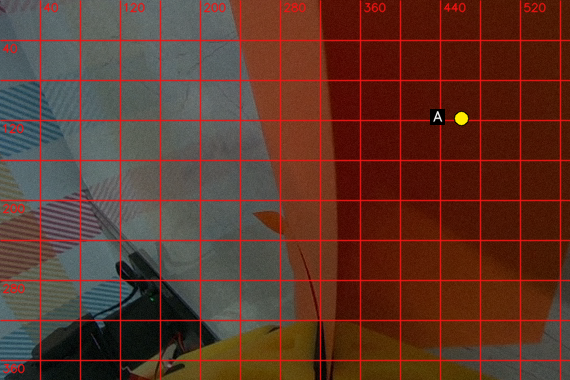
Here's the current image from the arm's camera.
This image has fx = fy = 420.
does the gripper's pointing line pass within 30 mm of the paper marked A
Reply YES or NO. NO
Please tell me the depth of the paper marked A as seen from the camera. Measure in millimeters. 73 mm
